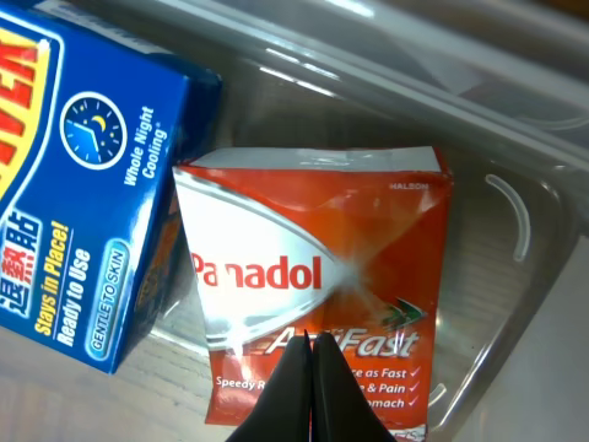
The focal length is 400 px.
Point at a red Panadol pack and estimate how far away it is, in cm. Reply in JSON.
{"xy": [315, 222], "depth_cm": 10.7}
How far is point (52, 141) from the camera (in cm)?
11.9
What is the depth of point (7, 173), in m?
0.123
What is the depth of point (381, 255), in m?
0.109
